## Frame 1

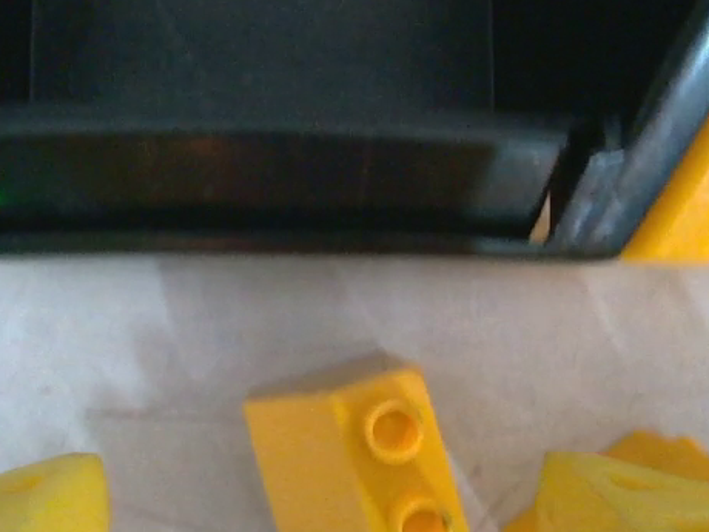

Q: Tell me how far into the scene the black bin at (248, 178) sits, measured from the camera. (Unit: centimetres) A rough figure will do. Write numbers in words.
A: nine centimetres
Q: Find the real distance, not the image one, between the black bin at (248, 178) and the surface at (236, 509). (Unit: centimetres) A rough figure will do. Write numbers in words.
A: seven centimetres
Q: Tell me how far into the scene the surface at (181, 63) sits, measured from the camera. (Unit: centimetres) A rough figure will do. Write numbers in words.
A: twelve centimetres
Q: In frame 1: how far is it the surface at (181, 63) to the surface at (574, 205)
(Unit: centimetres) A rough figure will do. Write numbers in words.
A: eight centimetres
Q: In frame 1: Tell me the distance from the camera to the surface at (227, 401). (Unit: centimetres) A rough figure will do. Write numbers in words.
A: twelve centimetres
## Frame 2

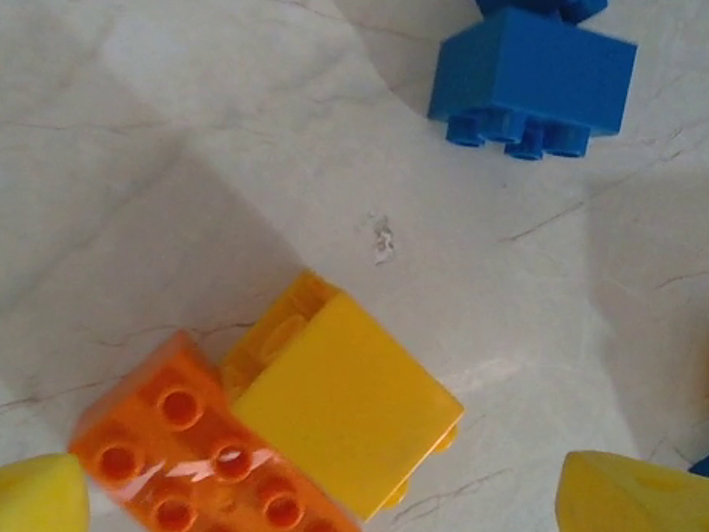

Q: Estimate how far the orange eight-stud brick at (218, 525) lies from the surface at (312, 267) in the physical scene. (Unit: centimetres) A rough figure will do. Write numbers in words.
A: six centimetres
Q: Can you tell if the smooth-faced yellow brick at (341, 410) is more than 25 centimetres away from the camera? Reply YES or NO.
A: NO
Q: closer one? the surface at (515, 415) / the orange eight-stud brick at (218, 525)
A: the orange eight-stud brick at (218, 525)
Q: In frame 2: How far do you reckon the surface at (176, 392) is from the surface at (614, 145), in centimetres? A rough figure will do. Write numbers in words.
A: thirteen centimetres
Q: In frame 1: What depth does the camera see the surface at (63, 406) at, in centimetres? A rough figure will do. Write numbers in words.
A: twelve centimetres
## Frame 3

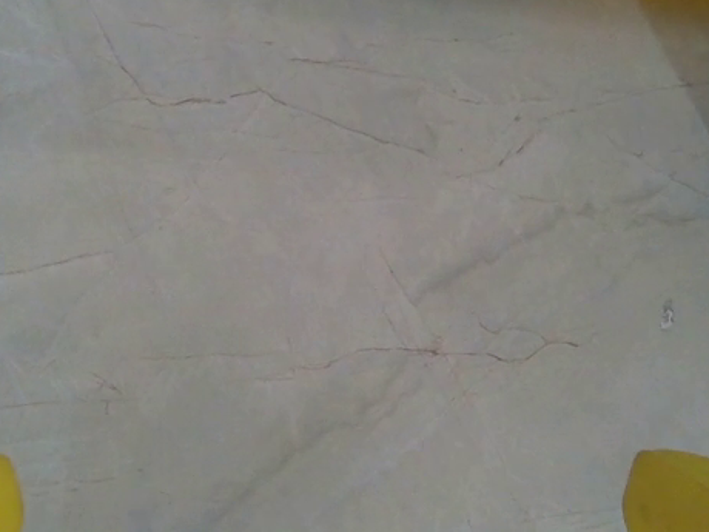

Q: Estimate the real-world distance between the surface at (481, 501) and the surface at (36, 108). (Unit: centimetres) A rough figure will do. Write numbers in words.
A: nineteen centimetres
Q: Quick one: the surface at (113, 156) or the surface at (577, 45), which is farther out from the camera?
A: the surface at (577, 45)
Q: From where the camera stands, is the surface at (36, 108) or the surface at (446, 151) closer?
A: the surface at (36, 108)
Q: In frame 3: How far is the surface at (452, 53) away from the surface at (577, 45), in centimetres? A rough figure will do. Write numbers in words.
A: five centimetres
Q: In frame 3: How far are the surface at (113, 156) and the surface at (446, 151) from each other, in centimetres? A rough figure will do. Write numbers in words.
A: eleven centimetres
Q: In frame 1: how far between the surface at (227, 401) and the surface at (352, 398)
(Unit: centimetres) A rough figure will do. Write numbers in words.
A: four centimetres
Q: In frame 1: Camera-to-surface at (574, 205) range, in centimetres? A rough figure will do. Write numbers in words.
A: nine centimetres
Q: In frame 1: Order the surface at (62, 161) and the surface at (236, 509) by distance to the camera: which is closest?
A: the surface at (62, 161)
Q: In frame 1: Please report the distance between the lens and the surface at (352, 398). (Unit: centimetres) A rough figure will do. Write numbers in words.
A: ten centimetres
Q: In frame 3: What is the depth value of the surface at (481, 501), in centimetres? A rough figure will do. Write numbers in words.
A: twenty centimetres
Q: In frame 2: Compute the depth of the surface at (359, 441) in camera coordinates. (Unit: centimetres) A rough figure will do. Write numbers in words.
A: twelve centimetres
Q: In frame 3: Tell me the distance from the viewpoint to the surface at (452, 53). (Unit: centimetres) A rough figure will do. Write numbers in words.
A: twenty-two centimetres
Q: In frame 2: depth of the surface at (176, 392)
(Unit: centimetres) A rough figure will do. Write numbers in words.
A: twelve centimetres
